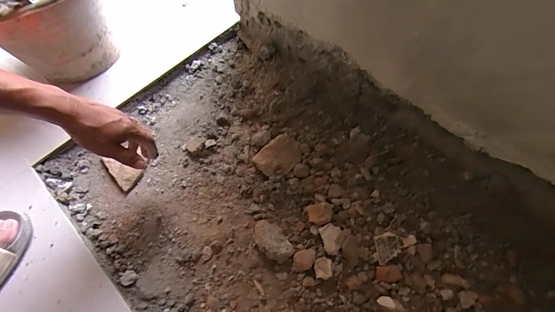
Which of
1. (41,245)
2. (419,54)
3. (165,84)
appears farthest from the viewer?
(165,84)

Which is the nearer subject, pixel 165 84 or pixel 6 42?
pixel 6 42

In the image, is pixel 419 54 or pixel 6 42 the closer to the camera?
pixel 419 54

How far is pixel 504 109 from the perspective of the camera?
384 mm

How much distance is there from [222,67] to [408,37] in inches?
15.57

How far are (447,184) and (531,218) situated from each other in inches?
4.94

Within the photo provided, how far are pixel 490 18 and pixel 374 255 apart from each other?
351mm

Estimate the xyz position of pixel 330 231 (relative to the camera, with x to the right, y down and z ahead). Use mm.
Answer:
(86, 122, 497)

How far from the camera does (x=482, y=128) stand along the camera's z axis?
1.414 ft

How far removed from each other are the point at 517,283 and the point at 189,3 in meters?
1.224

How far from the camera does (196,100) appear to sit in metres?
0.665

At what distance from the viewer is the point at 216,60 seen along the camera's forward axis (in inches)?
27.28

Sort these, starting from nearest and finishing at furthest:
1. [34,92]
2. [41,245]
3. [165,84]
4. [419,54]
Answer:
[34,92]
[419,54]
[41,245]
[165,84]

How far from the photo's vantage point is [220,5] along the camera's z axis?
103.5 cm

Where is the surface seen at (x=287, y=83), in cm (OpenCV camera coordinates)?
(2.1, -15.5, 66.0)

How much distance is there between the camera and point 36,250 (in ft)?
1.599

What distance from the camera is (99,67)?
0.646 m

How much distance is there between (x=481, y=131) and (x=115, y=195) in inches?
24.25

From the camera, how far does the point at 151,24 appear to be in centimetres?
132.8

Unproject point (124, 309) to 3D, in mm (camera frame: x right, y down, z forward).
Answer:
(-226, 226, 453)

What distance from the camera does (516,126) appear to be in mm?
385

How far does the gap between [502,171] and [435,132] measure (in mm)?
115

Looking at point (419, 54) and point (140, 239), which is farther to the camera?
point (140, 239)
